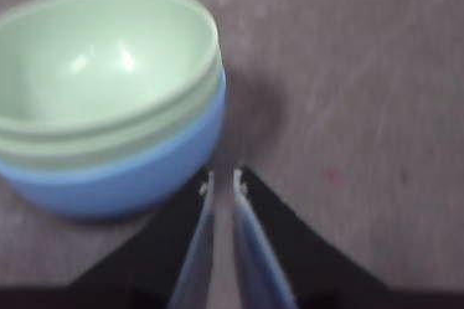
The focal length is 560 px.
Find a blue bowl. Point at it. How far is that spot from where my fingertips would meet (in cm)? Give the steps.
Where the fingertips would meet: at (223, 180), depth: about 13.4 cm
Blue bowl: at (122, 186), depth: about 26.5 cm
Forward = object depth - fingertip depth = 26.5 - 13.4 = 13.1 cm
Right of the fingertips: about -4.8 cm
Down from the fingertips: about 2.8 cm
Distance = sqrt(forward^2 + right^2 + down^2) = sqrt(13.1^2 + (-4.8)^2 + 2.8^2) = 14.2 cm
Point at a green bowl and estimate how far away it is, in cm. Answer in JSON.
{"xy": [78, 65], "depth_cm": 37.6}
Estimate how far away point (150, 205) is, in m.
0.293
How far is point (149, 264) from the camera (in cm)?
8.5
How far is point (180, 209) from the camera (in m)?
0.105
